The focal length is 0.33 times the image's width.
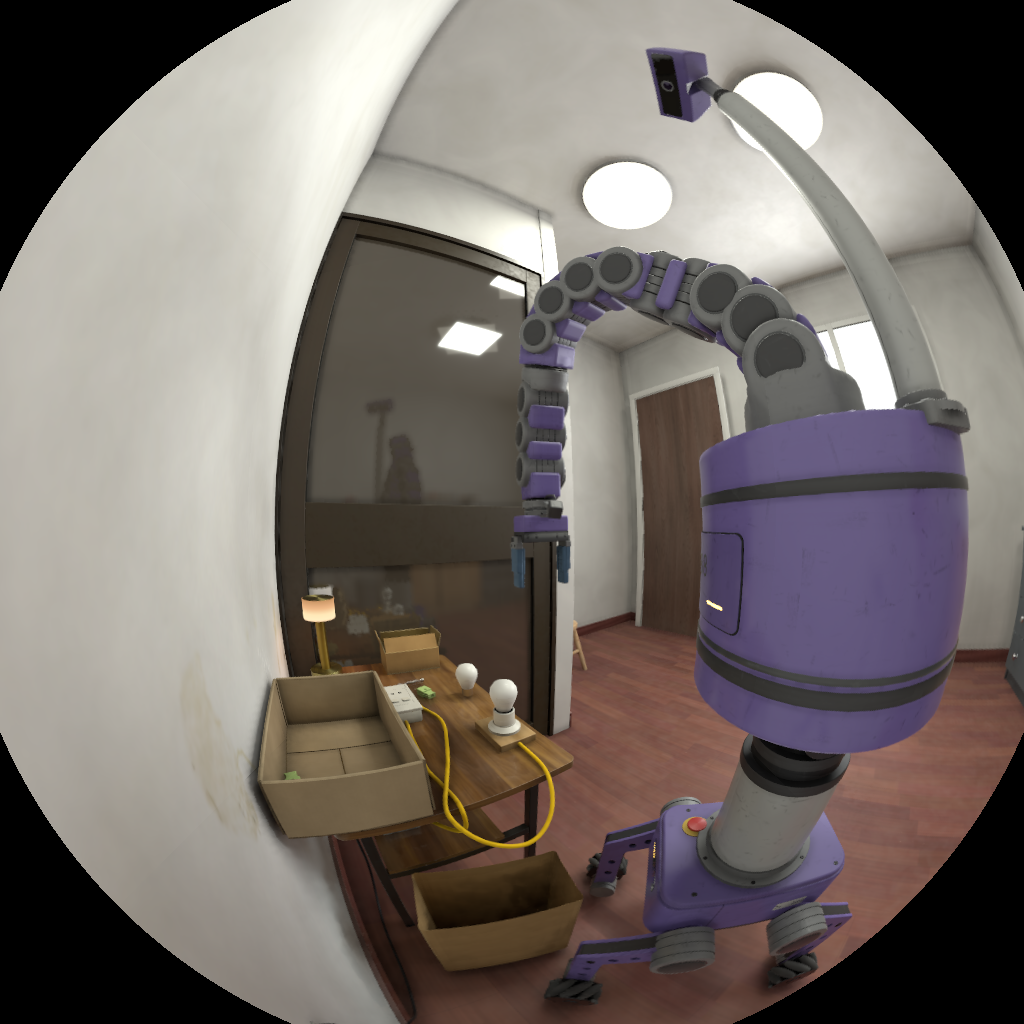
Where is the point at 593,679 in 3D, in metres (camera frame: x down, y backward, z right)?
(0.962, -1.728, 0.468)

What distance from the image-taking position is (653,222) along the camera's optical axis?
1.250 meters

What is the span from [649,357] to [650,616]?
2.308 metres

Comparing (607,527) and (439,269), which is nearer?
(439,269)

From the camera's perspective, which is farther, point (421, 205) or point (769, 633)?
point (421, 205)

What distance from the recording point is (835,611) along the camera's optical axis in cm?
14.9

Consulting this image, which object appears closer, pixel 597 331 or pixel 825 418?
pixel 825 418

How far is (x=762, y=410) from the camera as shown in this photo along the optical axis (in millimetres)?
263

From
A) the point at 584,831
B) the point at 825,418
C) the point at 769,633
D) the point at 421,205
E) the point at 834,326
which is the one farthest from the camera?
the point at 834,326

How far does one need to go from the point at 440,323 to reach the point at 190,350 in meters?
1.032

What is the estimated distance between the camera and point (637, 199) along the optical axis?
3.601ft

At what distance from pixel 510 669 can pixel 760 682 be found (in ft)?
3.475

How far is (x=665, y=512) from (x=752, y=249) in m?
2.103

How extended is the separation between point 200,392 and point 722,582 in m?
0.510

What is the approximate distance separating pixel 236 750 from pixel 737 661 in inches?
19.90

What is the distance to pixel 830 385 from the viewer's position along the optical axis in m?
0.195

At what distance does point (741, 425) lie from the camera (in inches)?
79.16

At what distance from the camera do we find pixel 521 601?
117.4cm

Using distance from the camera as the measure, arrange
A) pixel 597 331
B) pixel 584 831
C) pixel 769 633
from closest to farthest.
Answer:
1. pixel 769 633
2. pixel 584 831
3. pixel 597 331

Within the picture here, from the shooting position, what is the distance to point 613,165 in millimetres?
922

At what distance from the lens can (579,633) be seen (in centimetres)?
251.7

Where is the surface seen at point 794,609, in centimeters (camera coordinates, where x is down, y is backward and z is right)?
(7.2, -17.9, 20.8)

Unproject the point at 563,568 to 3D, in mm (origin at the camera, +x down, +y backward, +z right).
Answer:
(111, -648, 101)
